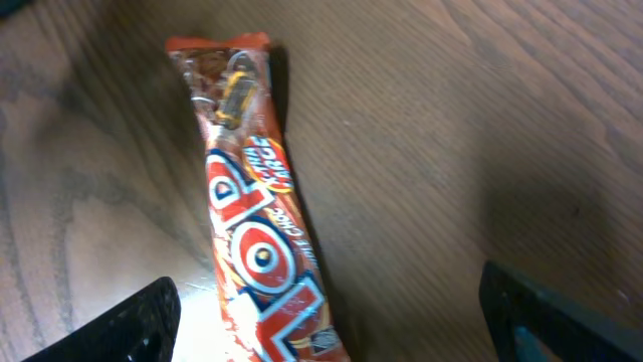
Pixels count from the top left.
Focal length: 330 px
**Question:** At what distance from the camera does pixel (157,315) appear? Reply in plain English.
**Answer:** From the lens, pixel (157,315) is about 3.0 in away.

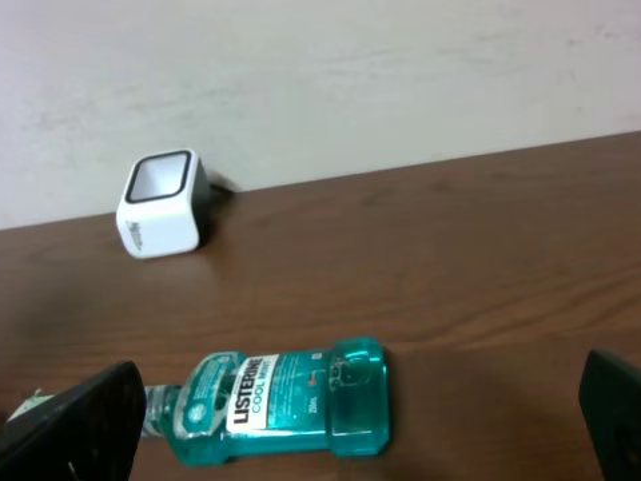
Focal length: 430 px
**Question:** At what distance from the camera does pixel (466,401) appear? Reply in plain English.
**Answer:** From the lens, pixel (466,401) is about 10.6 in away.

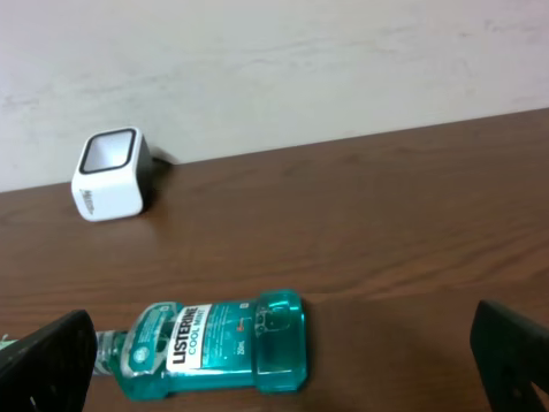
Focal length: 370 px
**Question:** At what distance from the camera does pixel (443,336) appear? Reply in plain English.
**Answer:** From the lens, pixel (443,336) is about 10.7 in away.

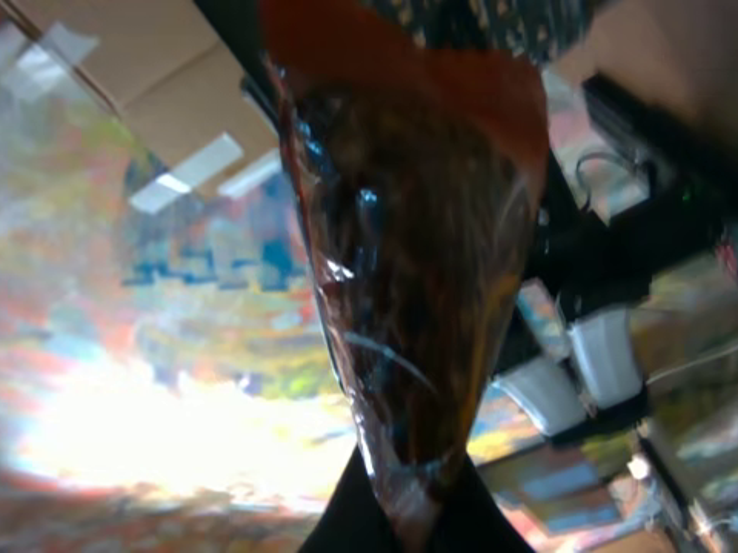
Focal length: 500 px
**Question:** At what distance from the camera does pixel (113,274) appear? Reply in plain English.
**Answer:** From the lens, pixel (113,274) is about 40.9 in away.

